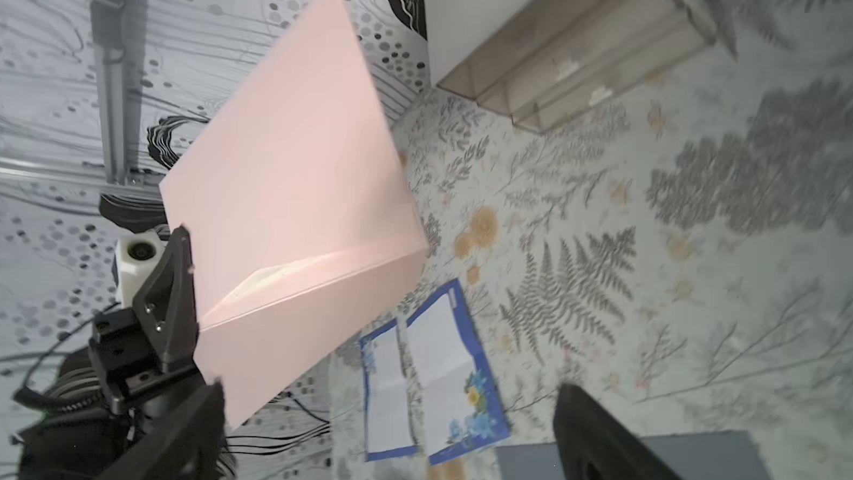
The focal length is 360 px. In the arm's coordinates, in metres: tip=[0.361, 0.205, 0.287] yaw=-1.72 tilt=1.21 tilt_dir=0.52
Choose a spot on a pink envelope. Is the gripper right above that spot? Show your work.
Pink envelope: pixel (288, 195)
Where the gripper would land: (757, 374)
Gap right in the image: about -0.080 m
Gap up in the image: about 0.079 m
Image right, in the arm's axes = (cos(yaw), sin(yaw)) = (cos(-1.72), sin(-1.72)) = (-0.149, -0.989)
Image up, in the arm's axes = (-sin(yaw), cos(yaw)) = (0.989, -0.149)
Move = gap right * image right + gap up * image up = -0.080 * (-0.149, -0.989) + 0.079 * (0.989, -0.149) = (0.090, 0.067) m
Target = tip + move = (0.361, 0.205) + (0.090, 0.067) = (0.451, 0.272) m
Distance to move = sqrt(0.090^2 + 0.067^2) = 0.112 m
Lined up (within 0.02 m)? 0.112 >= 0.02, so no
